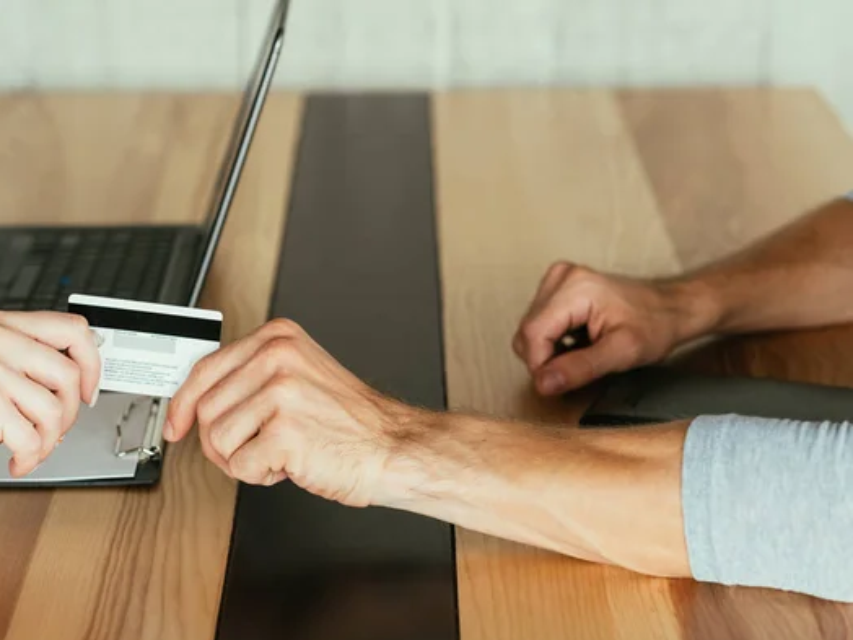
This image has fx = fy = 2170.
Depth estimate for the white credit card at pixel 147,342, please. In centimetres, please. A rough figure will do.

around 121 cm

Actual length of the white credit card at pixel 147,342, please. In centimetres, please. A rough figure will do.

around 8 cm

